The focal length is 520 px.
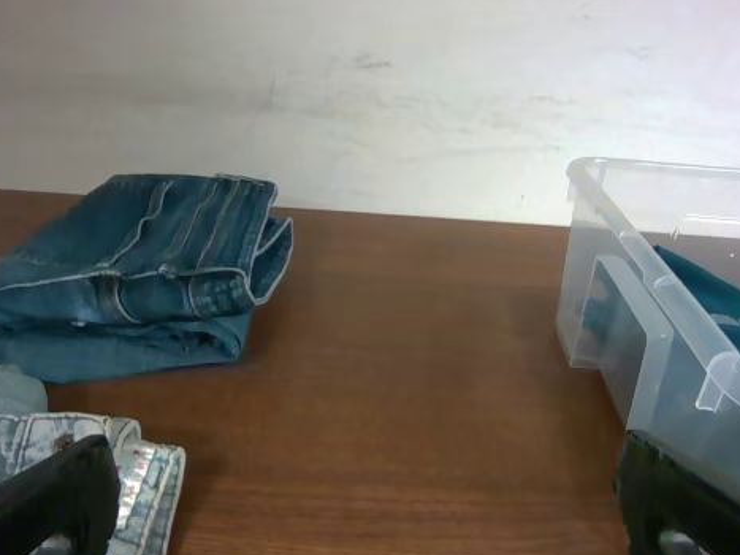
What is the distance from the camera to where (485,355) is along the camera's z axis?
39.8 cm

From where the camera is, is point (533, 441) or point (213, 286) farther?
point (213, 286)

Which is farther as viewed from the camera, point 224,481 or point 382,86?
point 382,86

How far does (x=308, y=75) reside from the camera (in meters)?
0.56

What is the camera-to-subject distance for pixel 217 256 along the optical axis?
0.39 m

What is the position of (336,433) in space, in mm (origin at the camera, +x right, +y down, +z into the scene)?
(-21, 98, 325)

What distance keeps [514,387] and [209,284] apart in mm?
227

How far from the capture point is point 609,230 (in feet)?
0.98

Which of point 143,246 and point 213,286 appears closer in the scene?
point 213,286

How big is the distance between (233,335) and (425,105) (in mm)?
341

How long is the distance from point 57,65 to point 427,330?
0.51 meters

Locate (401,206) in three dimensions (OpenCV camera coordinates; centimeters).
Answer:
(3.8, -8.5, 62.4)

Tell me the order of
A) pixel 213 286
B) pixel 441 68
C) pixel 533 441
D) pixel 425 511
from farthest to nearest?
pixel 441 68 > pixel 213 286 > pixel 533 441 > pixel 425 511

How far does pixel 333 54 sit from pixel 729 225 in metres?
0.41

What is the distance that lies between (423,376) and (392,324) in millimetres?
68

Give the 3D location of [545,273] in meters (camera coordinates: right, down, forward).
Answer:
(0.177, -0.004, 0.516)

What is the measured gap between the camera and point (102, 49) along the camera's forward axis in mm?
559

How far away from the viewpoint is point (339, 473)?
29.8 cm

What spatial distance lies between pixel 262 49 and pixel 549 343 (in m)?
0.41

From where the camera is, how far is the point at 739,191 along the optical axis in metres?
0.40

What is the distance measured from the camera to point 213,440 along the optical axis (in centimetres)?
31.6

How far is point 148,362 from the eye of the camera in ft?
1.19

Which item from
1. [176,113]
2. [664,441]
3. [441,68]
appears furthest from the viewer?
[176,113]
